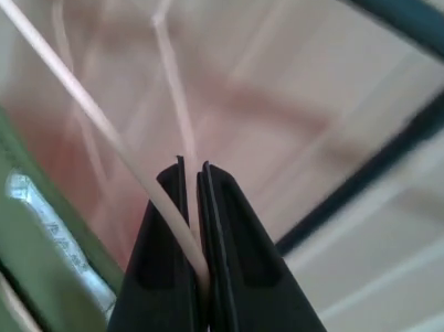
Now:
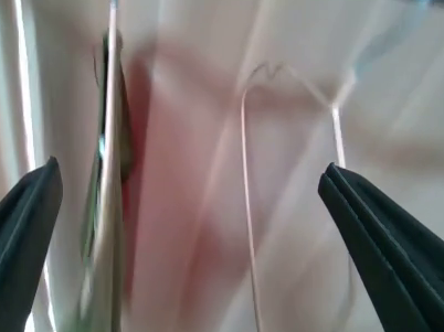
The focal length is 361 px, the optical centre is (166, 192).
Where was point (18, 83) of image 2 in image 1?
out of view
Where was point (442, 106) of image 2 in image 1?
[267, 58]
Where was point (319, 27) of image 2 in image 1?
out of view
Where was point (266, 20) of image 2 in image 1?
out of view
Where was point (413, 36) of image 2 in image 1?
out of view
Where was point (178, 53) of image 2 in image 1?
out of view
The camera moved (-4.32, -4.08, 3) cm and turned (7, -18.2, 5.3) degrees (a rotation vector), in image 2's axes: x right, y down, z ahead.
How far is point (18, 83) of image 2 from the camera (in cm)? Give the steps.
Same point in image 1: out of view, so can't triangulate
Estimated depth ≈ 47.1 cm
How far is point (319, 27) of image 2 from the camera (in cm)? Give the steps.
Same point in image 1: out of view, so can't triangulate
Estimated depth ≈ 35.6 cm
